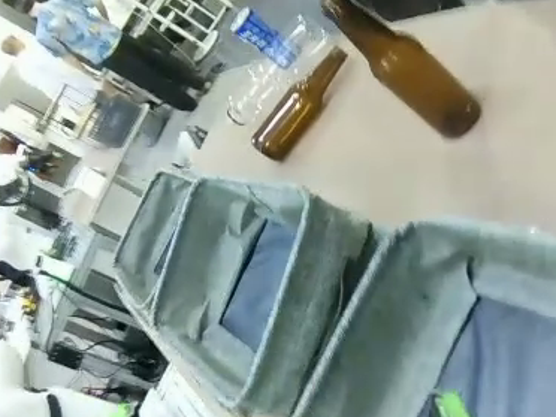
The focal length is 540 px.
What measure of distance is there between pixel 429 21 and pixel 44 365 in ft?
7.574

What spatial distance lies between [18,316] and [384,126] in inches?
102.63

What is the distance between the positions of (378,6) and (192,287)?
3.053 feet

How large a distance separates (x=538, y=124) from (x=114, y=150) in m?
2.155

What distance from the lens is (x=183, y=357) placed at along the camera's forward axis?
1.946 feet

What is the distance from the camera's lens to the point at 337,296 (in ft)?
1.618

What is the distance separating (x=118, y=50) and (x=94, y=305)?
273.5 centimetres

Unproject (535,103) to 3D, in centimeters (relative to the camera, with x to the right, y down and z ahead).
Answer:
(23.9, -10.1, 45.8)

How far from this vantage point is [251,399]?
0.466m

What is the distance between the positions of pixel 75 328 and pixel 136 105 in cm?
103.5

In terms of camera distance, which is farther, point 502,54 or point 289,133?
point 289,133

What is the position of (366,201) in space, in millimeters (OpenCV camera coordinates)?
(100, -9, 599)

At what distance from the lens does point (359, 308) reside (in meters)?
0.400

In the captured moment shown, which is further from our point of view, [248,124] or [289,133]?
[248,124]

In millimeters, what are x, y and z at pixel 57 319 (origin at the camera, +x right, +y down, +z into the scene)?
(-969, 473, 2193)

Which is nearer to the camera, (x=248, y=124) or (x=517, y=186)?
(x=517, y=186)

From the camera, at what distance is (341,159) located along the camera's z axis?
0.682 metres

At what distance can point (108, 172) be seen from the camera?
228.6cm

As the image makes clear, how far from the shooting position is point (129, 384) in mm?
2443

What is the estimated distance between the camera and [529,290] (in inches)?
14.30

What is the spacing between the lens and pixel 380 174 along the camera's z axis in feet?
1.980

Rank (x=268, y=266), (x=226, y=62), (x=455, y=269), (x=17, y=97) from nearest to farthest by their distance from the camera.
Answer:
1. (x=455, y=269)
2. (x=268, y=266)
3. (x=226, y=62)
4. (x=17, y=97)

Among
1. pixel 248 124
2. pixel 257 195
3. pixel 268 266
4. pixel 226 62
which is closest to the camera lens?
pixel 257 195
